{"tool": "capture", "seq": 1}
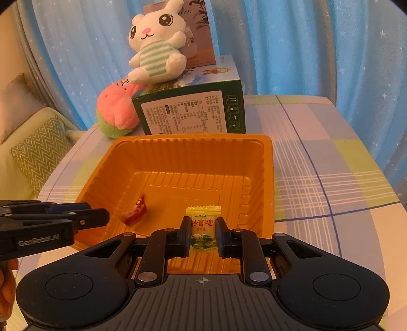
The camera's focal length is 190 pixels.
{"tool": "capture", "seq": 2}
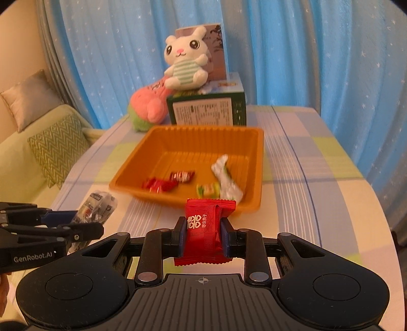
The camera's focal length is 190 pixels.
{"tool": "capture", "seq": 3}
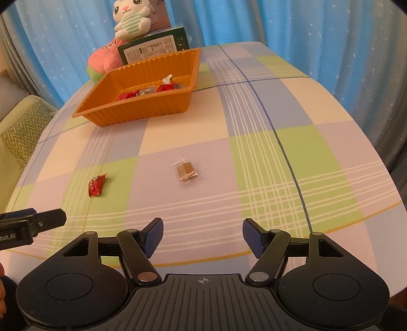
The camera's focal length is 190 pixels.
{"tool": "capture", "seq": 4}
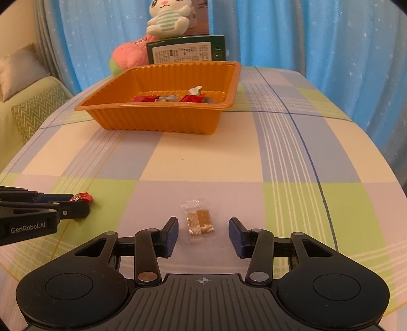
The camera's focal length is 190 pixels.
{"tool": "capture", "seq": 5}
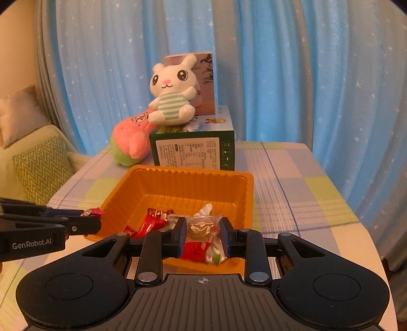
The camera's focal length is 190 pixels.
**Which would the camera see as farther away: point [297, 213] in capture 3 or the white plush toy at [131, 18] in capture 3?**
white plush toy at [131, 18] in capture 3

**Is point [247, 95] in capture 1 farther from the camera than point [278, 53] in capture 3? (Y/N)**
N

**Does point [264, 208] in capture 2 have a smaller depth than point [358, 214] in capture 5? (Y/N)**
Y

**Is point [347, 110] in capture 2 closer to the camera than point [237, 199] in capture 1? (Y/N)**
N

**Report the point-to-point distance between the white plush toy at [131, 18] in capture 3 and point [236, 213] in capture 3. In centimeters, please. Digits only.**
58.3

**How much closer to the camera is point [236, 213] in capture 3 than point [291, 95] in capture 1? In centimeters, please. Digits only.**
27.7

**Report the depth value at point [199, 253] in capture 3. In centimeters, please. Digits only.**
18.6

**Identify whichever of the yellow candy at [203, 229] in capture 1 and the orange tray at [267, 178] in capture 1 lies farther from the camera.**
orange tray

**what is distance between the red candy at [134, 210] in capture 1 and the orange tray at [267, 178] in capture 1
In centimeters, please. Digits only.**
18.8

